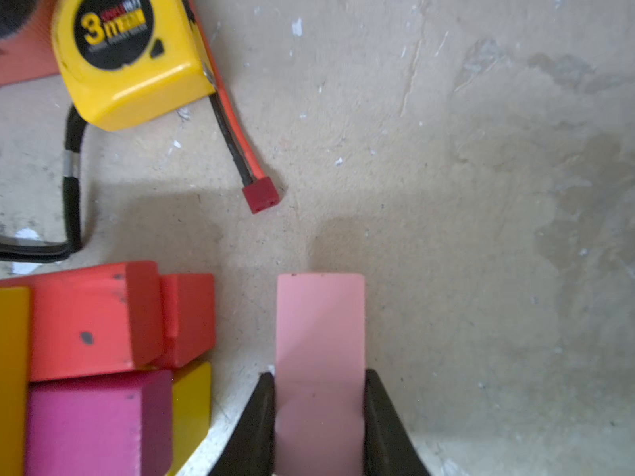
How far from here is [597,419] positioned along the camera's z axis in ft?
0.351

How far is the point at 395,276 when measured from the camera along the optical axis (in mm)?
117

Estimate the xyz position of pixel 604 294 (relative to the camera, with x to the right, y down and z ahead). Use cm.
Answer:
(11.7, 2.2, 11.1)

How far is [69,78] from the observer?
4.26 inches

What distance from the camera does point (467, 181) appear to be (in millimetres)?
118

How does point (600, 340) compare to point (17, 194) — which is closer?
point (600, 340)

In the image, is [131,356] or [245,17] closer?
[131,356]

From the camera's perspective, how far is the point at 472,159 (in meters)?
0.119

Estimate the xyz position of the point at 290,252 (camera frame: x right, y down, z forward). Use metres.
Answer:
(-0.012, 0.006, 0.120)

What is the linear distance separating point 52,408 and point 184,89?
0.373ft

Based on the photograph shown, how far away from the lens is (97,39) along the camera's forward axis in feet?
0.350

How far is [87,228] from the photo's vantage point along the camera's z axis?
0.127 m

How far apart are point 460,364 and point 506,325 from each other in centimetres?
2.5

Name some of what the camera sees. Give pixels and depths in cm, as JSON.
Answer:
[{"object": "red plug", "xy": [261, 197], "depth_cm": 11.6}, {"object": "pale pink block", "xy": [320, 325], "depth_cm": 8.6}, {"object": "yellow tape measure", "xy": [127, 58], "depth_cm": 10.6}]

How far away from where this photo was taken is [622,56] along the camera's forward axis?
119mm

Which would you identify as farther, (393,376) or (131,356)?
(393,376)

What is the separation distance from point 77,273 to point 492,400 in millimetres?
154

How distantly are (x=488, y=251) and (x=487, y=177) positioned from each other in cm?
3.0
